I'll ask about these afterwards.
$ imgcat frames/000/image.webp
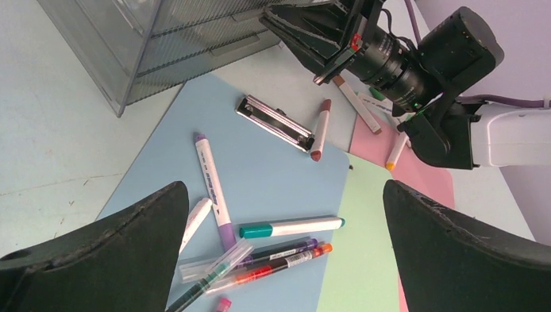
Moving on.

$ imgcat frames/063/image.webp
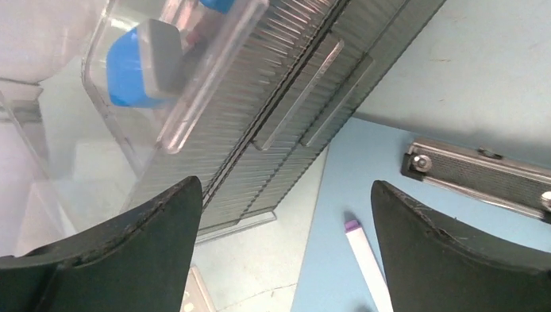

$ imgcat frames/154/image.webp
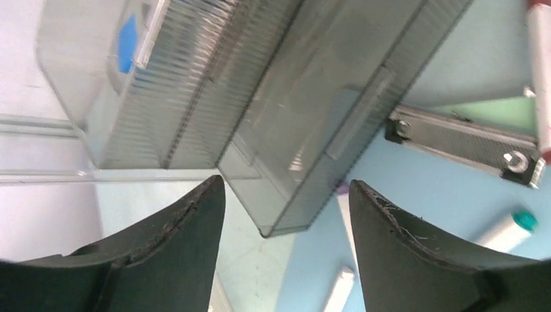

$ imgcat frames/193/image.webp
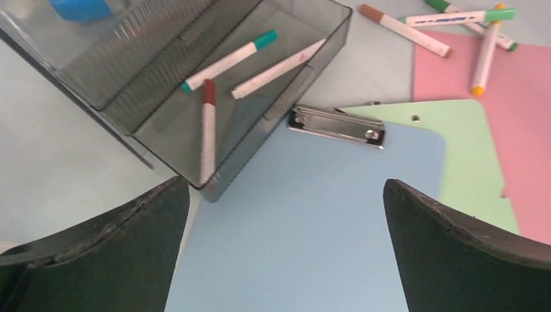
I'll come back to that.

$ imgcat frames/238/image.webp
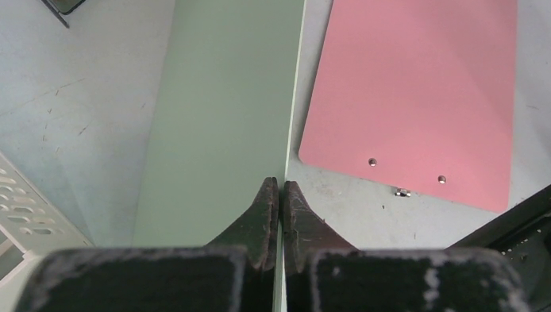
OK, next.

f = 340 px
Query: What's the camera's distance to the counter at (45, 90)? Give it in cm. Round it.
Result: The counter at (45, 90) sits 34 cm from the camera.
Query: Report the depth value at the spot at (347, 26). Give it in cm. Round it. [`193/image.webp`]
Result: The camera sees the spot at (347, 26) at a depth of 36 cm.
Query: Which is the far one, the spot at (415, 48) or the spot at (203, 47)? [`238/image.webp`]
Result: Seen from the camera, of the spot at (415, 48) and the spot at (203, 47) the further one is the spot at (415, 48).
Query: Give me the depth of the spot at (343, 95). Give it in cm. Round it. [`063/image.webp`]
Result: The range from the camera to the spot at (343, 95) is 20 cm.
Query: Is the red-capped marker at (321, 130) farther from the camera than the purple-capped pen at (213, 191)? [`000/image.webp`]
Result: yes
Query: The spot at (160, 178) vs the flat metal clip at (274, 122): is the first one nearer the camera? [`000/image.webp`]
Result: yes
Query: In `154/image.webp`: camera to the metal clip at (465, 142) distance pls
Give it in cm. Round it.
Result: Seen from the camera, the metal clip at (465, 142) lies at a depth of 21 cm.
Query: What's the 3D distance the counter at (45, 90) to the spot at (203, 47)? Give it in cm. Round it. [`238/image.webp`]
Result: The estimated distance from the spot at (203, 47) to the counter at (45, 90) is 18 cm.
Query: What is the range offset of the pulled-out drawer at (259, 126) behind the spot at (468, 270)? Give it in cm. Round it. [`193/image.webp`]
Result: From the camera, the pulled-out drawer at (259, 126) is more distant than the spot at (468, 270) by 23 cm.
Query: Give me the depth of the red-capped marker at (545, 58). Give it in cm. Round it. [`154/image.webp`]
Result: The camera sees the red-capped marker at (545, 58) at a depth of 18 cm.
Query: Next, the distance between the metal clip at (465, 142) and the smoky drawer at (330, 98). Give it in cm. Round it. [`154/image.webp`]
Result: distance from the metal clip at (465, 142) to the smoky drawer at (330, 98) is roughly 12 cm
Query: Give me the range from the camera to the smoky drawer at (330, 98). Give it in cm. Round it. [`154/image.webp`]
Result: Looking through the camera, the smoky drawer at (330, 98) is about 29 cm away.
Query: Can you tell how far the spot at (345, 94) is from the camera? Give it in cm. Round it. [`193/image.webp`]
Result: From where the picture was taken, the spot at (345, 94) is about 38 cm away.
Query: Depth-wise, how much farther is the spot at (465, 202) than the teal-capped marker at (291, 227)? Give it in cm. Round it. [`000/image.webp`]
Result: How much farther the spot at (465, 202) is than the teal-capped marker at (291, 227) from the camera: 22 cm.
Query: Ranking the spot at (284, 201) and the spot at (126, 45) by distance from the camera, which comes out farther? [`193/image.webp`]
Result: Of the spot at (284, 201) and the spot at (126, 45), the one farther from the camera is the spot at (284, 201).
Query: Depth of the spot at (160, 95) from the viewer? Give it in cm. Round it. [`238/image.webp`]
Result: Relative to the camera, the spot at (160, 95) sits at a depth of 34 cm.
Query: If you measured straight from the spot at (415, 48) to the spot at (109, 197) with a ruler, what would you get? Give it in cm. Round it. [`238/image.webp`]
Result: From the spot at (415, 48) to the spot at (109, 197) it is 35 cm.
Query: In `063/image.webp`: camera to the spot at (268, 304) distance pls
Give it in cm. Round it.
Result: Relative to the camera, the spot at (268, 304) sits at a depth of 31 cm.
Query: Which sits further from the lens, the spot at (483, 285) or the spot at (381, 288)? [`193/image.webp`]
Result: Of the spot at (381, 288) and the spot at (483, 285), the more distant from the viewpoint is the spot at (381, 288).
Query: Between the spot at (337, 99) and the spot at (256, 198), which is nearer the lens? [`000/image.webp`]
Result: Of the spot at (256, 198) and the spot at (337, 99), the lower depth value goes to the spot at (256, 198).
